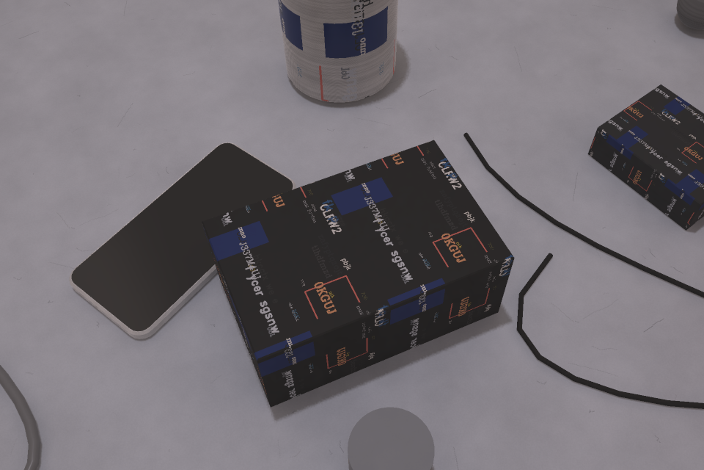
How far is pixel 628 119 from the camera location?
0.519 metres

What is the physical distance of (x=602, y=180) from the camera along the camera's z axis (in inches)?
20.73

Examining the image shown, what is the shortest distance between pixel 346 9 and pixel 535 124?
170 mm

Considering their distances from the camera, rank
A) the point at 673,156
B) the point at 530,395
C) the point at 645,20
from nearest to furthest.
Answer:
1. the point at 530,395
2. the point at 673,156
3. the point at 645,20

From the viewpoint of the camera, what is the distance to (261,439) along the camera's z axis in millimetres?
423

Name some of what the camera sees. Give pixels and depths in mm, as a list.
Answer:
- box (357, 269): 411 mm

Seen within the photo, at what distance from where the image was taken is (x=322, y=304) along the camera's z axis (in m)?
0.398

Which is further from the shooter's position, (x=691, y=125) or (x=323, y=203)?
(x=691, y=125)

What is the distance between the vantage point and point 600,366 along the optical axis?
445mm

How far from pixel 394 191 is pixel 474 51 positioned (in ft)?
0.721

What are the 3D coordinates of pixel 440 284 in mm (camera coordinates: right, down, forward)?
(49, 27, 404)

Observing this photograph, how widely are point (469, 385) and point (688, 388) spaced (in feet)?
0.423

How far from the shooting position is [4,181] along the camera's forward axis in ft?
1.760

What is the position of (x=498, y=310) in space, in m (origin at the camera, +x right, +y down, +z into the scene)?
(0.092, 0.047, 0.463)

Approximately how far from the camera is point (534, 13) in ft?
2.075

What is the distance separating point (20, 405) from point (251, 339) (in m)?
0.154

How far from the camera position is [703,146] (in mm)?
504

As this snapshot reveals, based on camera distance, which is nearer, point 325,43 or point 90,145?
point 325,43
